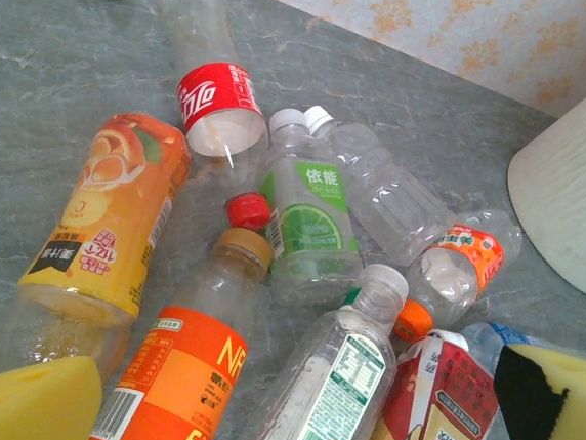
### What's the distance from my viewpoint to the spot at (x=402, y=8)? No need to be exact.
About 0.50 m from the camera.

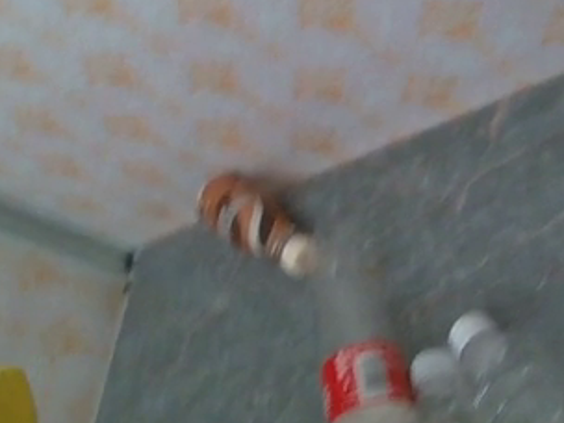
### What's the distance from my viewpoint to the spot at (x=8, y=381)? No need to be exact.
About 0.10 m from the camera.

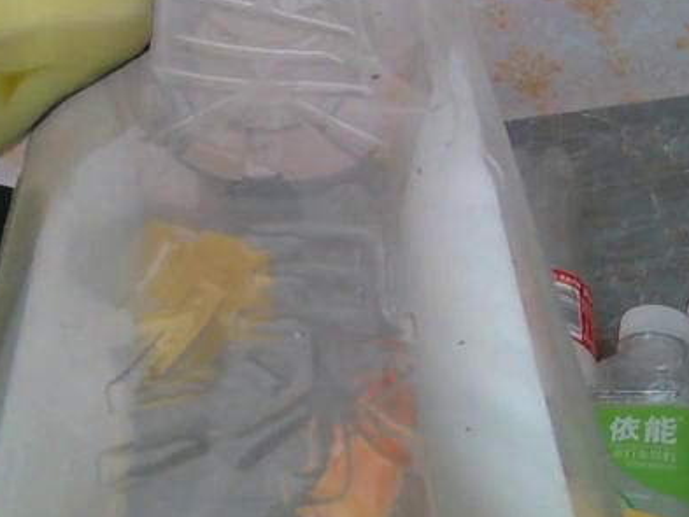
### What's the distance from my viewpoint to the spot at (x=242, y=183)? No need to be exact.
About 0.08 m from the camera.

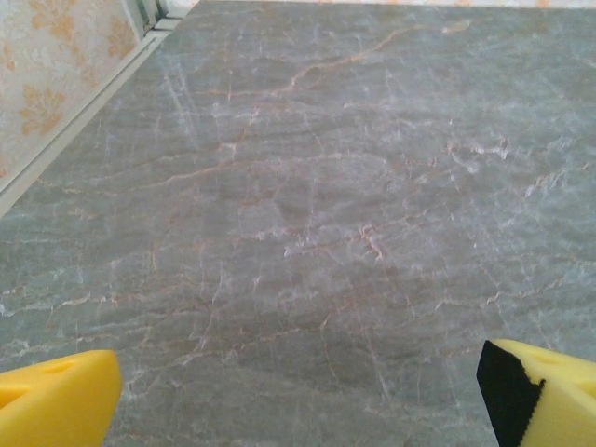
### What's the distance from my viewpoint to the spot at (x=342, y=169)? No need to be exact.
About 0.23 m from the camera.

